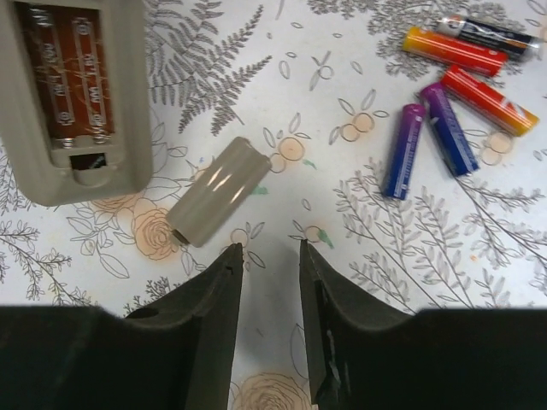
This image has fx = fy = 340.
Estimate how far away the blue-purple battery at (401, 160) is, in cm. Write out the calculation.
Real size ≈ 4.3 cm
Endpoints: (393, 197), (416, 104)
Apparent size = √((416 - 393)² + (197 - 104)²) = 96 px
Depth = focal length × real size / apparent size = 340 × 4.3 / 96 = 15.2 cm
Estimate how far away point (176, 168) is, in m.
0.176
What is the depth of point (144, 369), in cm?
4.2
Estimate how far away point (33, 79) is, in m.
0.102
